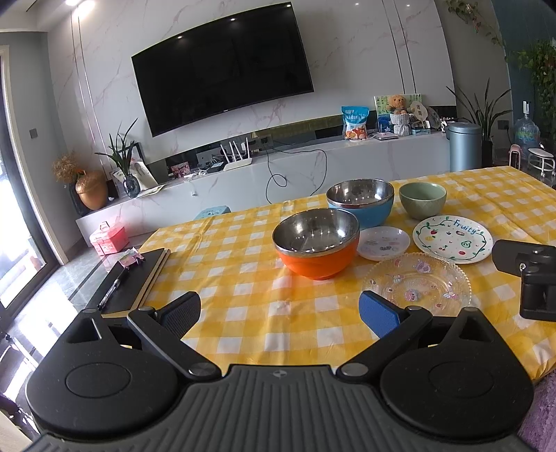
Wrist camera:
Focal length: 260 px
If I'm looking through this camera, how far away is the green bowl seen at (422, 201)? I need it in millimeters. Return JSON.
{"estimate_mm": 380}

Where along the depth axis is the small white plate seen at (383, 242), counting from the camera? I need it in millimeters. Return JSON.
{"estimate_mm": 387}

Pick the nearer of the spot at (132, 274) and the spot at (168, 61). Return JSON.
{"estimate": "spot at (132, 274)"}

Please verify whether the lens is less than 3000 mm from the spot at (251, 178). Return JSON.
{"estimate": true}

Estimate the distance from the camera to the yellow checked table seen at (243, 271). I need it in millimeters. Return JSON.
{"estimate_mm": 417}

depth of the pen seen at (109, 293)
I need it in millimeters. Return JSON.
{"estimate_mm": 383}

